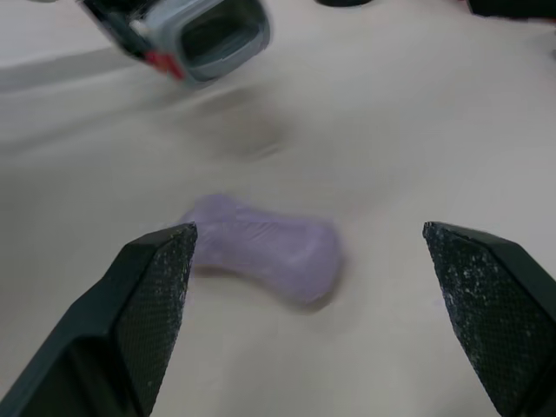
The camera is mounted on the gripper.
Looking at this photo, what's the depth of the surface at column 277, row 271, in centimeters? 14.9 centimeters
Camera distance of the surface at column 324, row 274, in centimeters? 14.9 centimeters
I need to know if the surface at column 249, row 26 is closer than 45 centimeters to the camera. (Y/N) Y
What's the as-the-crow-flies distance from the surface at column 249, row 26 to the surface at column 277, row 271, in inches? 5.5 inches
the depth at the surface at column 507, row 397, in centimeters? 6.7 centimeters
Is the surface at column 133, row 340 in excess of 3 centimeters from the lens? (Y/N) Y
